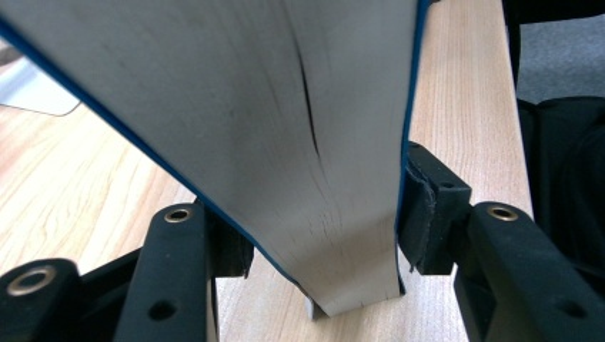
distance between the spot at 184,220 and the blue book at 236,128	3 cm
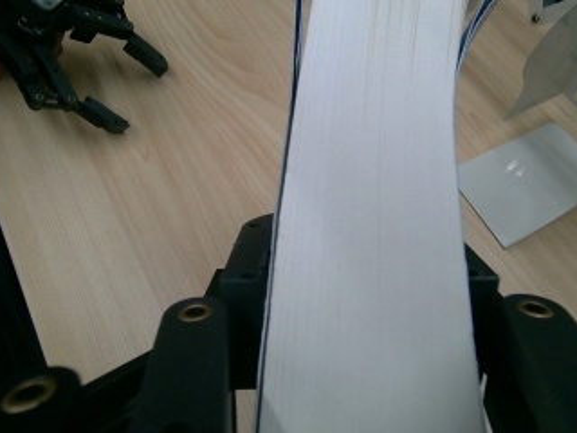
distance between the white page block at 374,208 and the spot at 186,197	28 cm
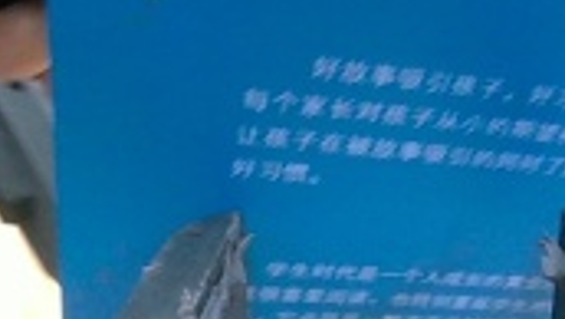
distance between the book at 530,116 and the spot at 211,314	6 cm
